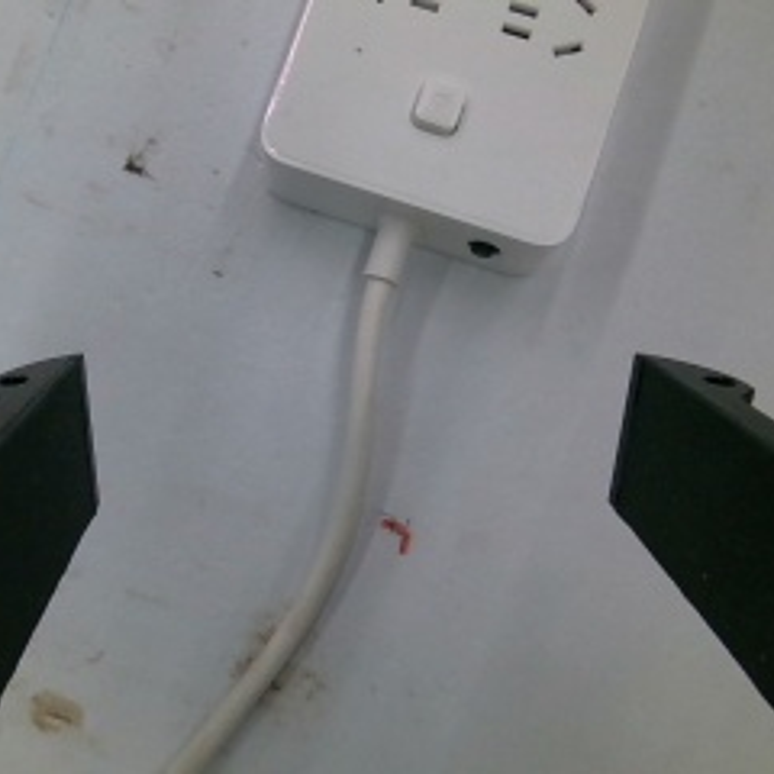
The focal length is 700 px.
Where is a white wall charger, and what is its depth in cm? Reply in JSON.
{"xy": [443, 104], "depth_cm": 18.2}
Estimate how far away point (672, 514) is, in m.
0.097
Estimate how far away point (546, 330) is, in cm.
20.6
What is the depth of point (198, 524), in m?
0.207
